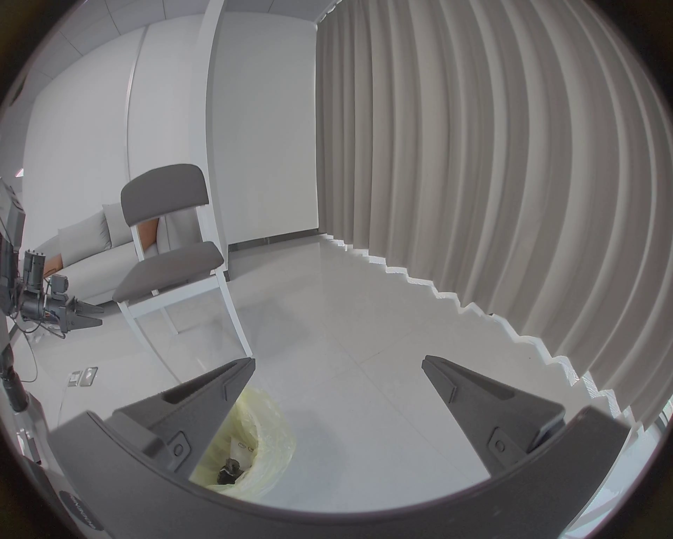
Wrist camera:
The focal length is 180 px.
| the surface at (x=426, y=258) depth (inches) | 45 |
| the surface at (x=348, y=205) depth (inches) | 66 |
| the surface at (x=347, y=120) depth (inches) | 52 |
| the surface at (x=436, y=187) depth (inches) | 37 |
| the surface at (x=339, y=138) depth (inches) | 60 |
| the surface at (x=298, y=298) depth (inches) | 43 |
